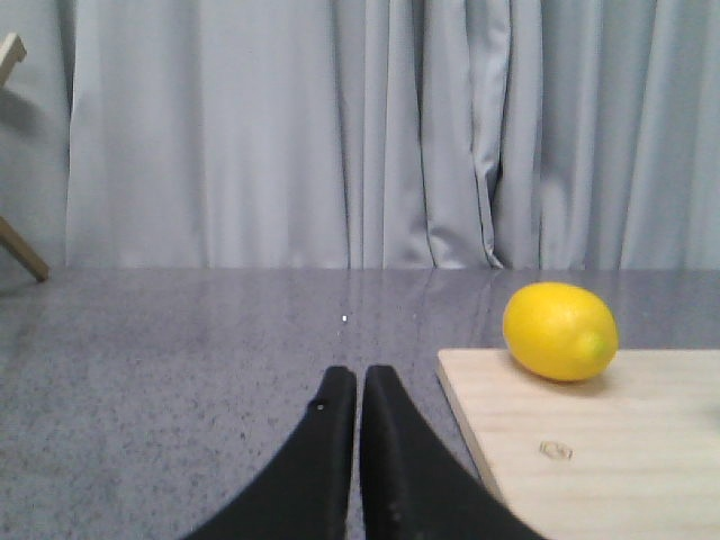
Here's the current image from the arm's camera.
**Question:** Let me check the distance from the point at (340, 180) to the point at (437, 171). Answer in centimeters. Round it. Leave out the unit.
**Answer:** 13

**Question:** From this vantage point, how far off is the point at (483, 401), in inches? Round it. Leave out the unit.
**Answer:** 14

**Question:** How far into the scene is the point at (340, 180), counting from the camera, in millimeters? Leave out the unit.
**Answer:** 734

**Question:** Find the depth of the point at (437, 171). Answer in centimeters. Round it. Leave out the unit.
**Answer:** 73

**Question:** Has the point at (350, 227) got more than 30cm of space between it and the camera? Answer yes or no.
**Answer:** yes

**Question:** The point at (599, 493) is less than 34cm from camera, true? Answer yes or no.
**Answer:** yes

